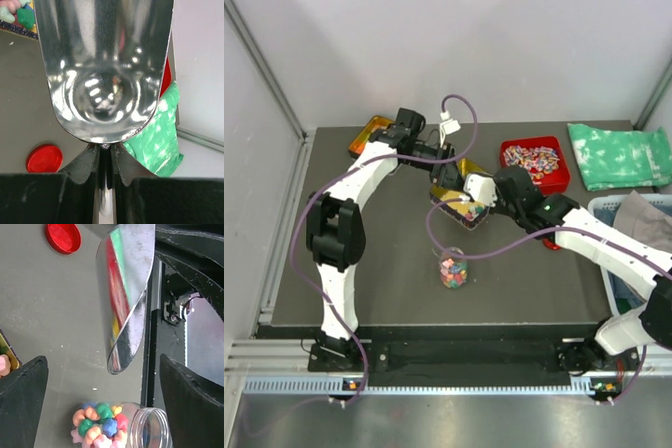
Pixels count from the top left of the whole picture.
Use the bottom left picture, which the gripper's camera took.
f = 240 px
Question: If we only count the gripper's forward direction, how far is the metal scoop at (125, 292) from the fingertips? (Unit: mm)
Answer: ~13 mm.

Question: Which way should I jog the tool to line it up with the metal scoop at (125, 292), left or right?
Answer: Right.

